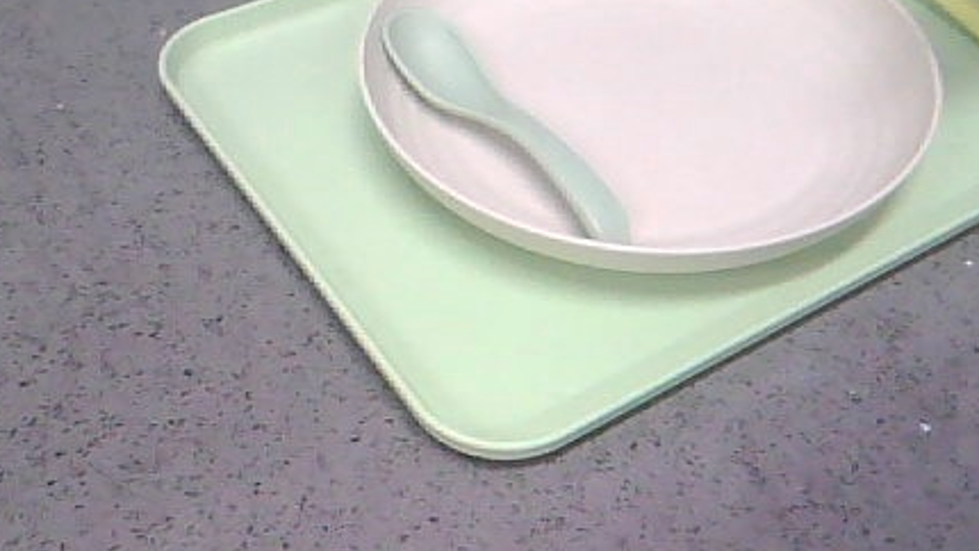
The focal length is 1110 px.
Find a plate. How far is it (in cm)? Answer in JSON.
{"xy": [731, 71], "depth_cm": 47.2}
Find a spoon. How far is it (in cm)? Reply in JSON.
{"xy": [426, 48], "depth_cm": 45.6}
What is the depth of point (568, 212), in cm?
40.8
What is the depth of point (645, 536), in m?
0.337
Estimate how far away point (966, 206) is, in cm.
42.1
